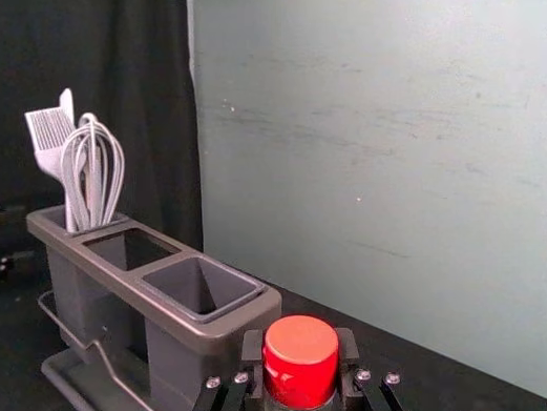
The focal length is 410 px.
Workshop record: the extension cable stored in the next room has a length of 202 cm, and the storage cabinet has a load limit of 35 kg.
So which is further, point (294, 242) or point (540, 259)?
Point (294, 242)
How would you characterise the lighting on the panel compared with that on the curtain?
The panel is brightly lit, whereas the curtain is very dark.
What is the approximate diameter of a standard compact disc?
About 12 centimetres
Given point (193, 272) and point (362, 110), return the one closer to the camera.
Point (193, 272)
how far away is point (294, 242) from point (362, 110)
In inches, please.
Approx. 13.4 inches
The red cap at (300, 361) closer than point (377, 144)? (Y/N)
Y
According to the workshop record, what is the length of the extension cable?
The extension cable is 202 cm long.
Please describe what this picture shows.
A robot gripper holds a red cylindrical object beside a grey utensil holder containing a white whisk and other pale utensils, with a dark curtain and a plain grey-green panel behind.
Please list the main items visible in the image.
Utensil holder, whisk, other pale utensils, red object, gripper, curtain, panel
